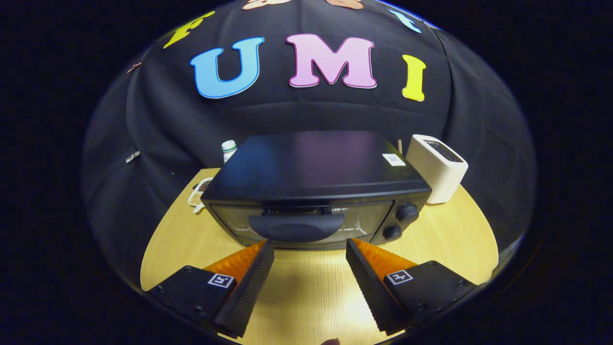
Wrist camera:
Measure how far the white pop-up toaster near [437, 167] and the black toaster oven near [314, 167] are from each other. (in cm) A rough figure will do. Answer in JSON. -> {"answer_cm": 36}
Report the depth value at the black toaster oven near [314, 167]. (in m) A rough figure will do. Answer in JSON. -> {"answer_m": 0.23}
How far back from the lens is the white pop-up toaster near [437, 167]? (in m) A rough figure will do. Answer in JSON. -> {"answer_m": 0.32}
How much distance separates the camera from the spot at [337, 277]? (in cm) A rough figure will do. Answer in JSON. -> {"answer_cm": 24}
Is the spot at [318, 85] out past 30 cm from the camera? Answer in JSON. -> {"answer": true}
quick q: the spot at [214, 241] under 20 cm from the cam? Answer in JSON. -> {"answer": false}
